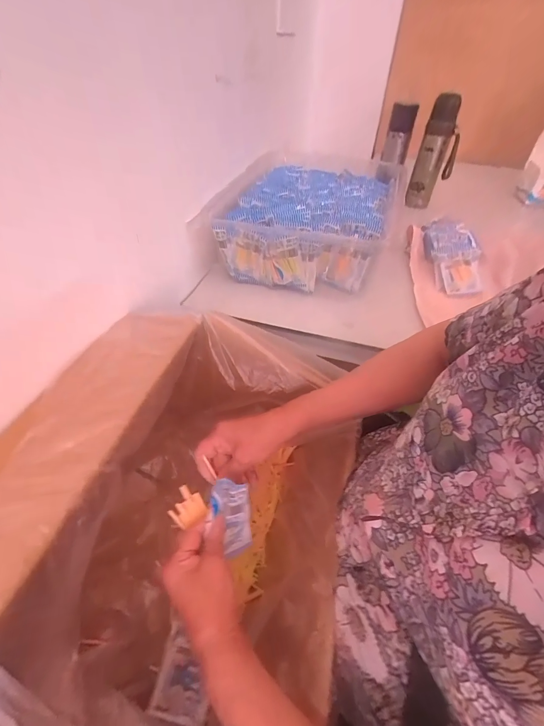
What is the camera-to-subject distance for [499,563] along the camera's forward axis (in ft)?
0.59

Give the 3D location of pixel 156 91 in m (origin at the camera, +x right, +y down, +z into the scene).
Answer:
(-0.129, -0.301, 0.360)

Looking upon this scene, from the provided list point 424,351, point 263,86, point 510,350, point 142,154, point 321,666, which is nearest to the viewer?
point 510,350

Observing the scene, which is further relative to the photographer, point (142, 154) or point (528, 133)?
point (528, 133)

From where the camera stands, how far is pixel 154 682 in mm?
405

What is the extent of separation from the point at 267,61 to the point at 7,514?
103.2cm

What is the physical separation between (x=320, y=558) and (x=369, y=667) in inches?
3.99

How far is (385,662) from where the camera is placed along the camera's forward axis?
9.66 inches

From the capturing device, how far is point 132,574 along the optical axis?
1.469 feet

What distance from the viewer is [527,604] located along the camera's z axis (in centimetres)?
16.3

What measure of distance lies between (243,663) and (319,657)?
0.07 meters

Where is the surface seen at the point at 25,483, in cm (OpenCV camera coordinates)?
(-20.2, 9.9, 26.6)

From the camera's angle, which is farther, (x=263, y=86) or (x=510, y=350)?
(x=263, y=86)

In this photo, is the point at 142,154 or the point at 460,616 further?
the point at 142,154

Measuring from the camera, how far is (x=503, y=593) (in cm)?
17.2

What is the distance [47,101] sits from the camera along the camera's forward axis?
0.34 meters

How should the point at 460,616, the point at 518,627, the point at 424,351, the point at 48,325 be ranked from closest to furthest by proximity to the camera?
the point at 518,627
the point at 460,616
the point at 424,351
the point at 48,325

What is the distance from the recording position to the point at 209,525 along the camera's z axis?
353 mm

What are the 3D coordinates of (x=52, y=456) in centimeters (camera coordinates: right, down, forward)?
(-19.3, 8.2, 28.6)

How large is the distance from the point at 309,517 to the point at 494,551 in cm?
26.0

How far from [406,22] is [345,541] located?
1486 millimetres

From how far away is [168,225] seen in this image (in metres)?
0.60

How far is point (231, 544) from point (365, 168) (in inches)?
57.89
